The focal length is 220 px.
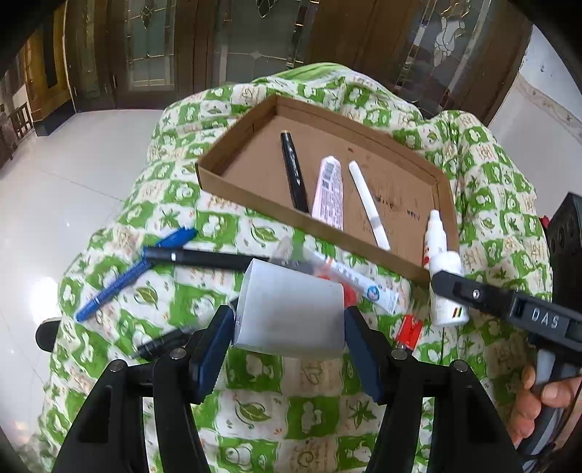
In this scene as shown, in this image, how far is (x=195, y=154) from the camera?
25.2cm

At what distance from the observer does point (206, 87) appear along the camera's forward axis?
1004 mm

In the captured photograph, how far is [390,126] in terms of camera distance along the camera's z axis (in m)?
0.27

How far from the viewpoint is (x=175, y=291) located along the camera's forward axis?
16.3 centimetres

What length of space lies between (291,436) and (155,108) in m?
1.80

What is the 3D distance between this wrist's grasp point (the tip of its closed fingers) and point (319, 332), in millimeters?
30

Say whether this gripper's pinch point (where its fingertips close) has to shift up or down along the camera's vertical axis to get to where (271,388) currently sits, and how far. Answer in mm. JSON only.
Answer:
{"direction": "down", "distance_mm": 69}

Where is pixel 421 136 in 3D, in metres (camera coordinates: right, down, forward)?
(0.199, -0.171, 0.259)

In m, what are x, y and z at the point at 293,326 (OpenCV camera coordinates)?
(0.002, 0.037, 0.103)

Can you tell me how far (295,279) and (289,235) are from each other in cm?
10.4

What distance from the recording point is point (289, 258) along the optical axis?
0.20 m

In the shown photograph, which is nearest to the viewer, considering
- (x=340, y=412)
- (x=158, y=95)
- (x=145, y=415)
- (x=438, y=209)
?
(x=145, y=415)

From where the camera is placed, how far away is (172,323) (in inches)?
5.83

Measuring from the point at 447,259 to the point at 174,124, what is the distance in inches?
16.28

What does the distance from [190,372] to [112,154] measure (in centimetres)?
135.0

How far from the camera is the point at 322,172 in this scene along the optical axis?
0.784 ft

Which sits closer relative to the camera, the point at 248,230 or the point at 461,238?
the point at 248,230

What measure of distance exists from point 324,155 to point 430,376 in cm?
28.4

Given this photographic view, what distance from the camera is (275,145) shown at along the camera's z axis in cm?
27.5

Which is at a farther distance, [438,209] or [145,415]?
[438,209]

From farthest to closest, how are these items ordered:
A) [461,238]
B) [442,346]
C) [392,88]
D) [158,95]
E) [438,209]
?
[158,95]
[392,88]
[438,209]
[461,238]
[442,346]

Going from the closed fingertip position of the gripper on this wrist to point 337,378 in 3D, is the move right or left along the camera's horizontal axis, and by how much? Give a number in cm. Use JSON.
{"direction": "right", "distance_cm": 4.1}

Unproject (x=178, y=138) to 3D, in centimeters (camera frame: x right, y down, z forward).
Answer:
(-18.0, -18.4, 30.0)

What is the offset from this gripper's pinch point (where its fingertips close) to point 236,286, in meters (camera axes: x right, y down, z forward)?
(-0.042, -0.005, 0.049)

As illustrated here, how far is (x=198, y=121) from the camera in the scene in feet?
0.95

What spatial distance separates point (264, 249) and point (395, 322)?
14.9cm

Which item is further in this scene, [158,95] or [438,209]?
[158,95]
